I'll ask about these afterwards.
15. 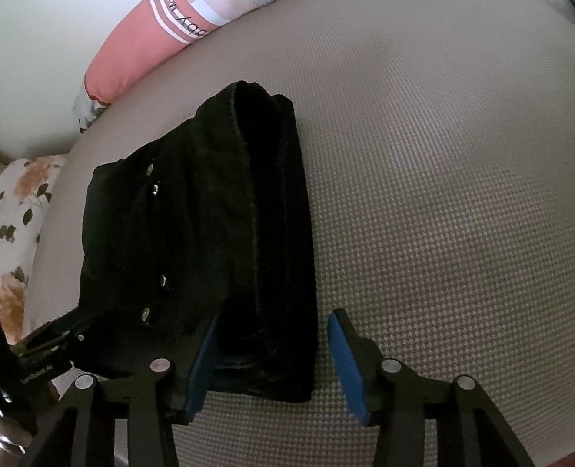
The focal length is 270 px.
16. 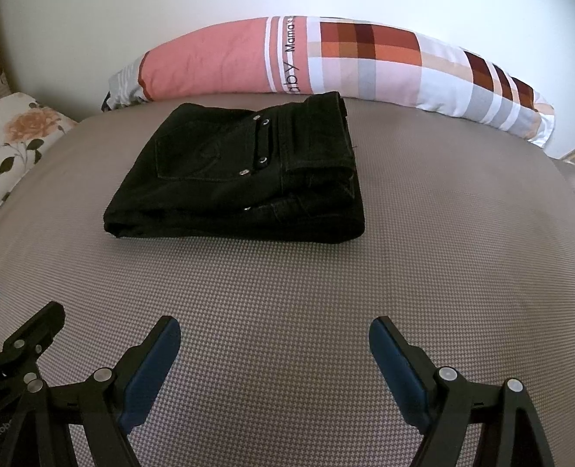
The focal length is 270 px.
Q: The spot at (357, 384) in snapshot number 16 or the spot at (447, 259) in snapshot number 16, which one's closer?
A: the spot at (357, 384) in snapshot number 16
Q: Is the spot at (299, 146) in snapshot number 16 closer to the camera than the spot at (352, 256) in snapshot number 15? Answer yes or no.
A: no
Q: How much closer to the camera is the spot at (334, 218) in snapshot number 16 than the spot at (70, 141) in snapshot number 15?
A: 468 millimetres
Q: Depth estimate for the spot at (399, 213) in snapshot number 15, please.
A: about 138 millimetres
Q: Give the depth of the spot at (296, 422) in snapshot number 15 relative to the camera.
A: about 116 millimetres
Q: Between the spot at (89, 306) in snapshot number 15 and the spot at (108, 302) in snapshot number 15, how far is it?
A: about 42 millimetres
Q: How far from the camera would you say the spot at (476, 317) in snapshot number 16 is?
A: about 170 millimetres
